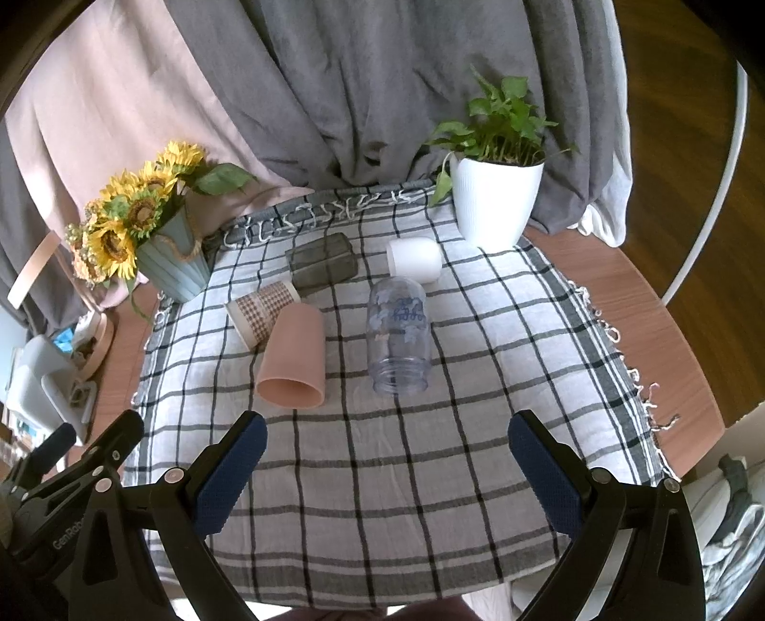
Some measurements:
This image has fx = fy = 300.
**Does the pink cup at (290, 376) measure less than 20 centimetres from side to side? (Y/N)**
Y.

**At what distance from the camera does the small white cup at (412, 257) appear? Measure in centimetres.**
It's about 36 centimetres away.

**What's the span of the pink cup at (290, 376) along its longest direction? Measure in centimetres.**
It's 12 centimetres long.

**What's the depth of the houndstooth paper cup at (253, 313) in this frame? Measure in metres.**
Roughly 0.34 metres.

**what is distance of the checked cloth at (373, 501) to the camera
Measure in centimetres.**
Somewhere near 25 centimetres.

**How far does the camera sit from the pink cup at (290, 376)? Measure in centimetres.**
About 27 centimetres from the camera.

